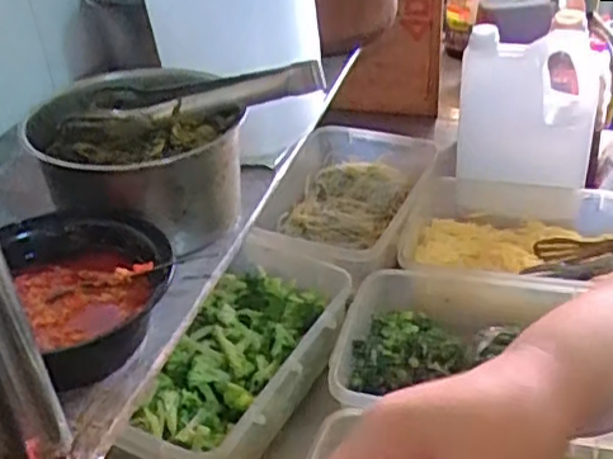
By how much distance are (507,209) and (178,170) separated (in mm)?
608

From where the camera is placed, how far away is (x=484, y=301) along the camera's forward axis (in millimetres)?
849

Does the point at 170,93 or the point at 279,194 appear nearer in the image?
the point at 170,93

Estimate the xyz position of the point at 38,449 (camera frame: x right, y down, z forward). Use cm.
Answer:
(-16.5, 13.5, 45.1)

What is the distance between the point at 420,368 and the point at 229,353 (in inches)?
8.33

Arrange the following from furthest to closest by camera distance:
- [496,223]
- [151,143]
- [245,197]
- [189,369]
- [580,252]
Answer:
1. [496,223]
2. [580,252]
3. [189,369]
4. [245,197]
5. [151,143]

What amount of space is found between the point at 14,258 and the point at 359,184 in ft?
2.38

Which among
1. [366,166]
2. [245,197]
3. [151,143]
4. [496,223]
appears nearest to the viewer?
[151,143]

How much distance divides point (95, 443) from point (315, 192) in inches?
28.79

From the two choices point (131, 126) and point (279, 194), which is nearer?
point (131, 126)

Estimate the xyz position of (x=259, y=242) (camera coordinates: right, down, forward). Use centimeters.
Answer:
(-6.0, 1.7, 93.0)

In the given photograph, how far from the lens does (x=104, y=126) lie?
2.047ft

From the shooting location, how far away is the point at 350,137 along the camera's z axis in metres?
1.20

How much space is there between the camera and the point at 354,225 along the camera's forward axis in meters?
1.09

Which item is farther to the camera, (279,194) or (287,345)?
(279,194)

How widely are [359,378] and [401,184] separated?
474 mm

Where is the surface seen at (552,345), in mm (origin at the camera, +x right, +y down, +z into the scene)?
(101, 48, 301)

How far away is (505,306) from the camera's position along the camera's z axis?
849 millimetres

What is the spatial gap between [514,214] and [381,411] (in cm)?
83.9

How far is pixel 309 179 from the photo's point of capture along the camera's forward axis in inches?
45.93

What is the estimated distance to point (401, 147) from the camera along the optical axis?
124.3 cm

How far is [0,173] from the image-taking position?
768mm

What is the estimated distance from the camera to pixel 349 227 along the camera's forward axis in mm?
1075
